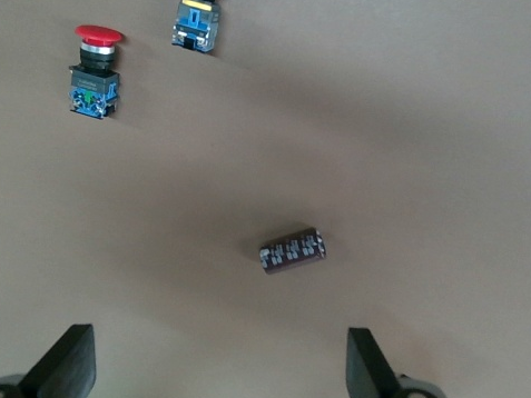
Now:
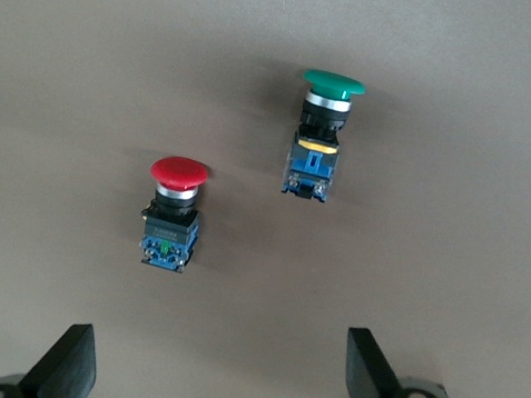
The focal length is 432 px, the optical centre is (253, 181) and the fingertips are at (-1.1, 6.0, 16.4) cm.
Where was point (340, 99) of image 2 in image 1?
out of view
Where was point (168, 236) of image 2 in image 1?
[90, 86]
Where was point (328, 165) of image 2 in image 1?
[205, 20]
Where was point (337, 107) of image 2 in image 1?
out of view
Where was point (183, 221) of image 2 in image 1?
[101, 74]
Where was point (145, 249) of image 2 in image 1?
[72, 99]
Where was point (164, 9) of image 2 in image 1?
out of view
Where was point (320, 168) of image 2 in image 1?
[199, 23]
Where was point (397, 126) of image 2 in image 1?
out of view
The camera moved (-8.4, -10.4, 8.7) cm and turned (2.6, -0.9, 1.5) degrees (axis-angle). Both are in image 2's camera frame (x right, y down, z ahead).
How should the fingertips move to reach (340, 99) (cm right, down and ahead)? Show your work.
In image 1: out of view, so can't triangulate
Estimated depth ≈ 26.1 cm
Right of the camera = (x − centre x) × depth ÷ focal length = (340 − 253) × 26.1 ÷ 432 = 5.3 cm
Down from the camera = (y − centre y) × depth ÷ focal length = (99 − 181) × 26.1 ÷ 432 = -5.0 cm
Offset = (right, down, depth) − fingertips = (5.3, -5.0, 26.1) − (-1.1, 6.0, 16.4) = (6.4, -11.0, 9.7) cm
Between the fingers? no
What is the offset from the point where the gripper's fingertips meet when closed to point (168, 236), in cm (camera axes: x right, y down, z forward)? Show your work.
In image 1: (90, 86)
Lens distortion: small
Corrected for the turn = (90, 86) rotated by (-2.6, 0.9, -1.5) degrees = (97, 111)
Disparity in y = 111 − 236 = -125 px
Pixels from centre = 111 − 181 = -70 px
Depth = (focal length × move down − pixels from centre × move ahead) ÷ disparity = (432 × (-10.4) − (-70) × 8.7) ÷ (-125) = (-4492.8 − (-609)) ÷ (-125) = -3883.8 ÷ (-125) = 31.1 cm
Right of the camera = (x − centre x) × depth ÷ focal length = (168 − 253) × 31.1 ÷ 432 = -6.1 cm
Down from the camera = (y − centre y) × depth ÷ focal length = (236 − 181) × 31.1 ÷ 432 = 4.0 cm
Offset = (right, down, depth) − fingertips = (-6.1, 4.0, 31.1) − (-1.1, 6.0, 16.4) = (-5.0, -2.0, 14.7) cm
Between the fingers? no
